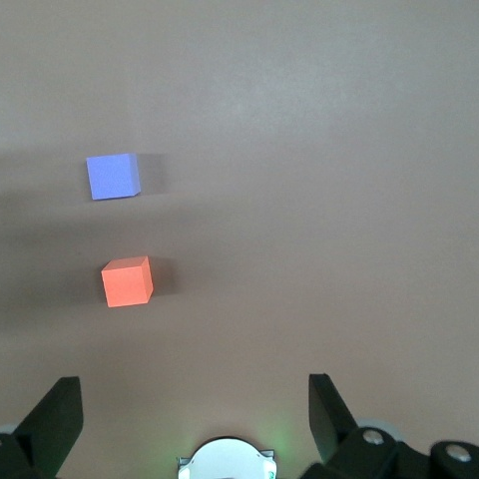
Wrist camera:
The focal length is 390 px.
Question: Check whether the blue block at (113,174) lies right of the TCP.
Answer: no

Question: Looking at this frame, should the TCP go left to align with the orange block at (129,286)?
Answer: yes

Question: Would moving the gripper 100 cm in its pointing direction leave it still before the orange block at (129,286)?
Answer: no

Question: Vertical offset of the blue block at (113,174) w.r.t. gripper axis, end-effector frame. [cm] Positive means up.
Answer: 10.9

Question: camera to the blue block at (113,174) distance pls
[cm]
Answer: 54.4

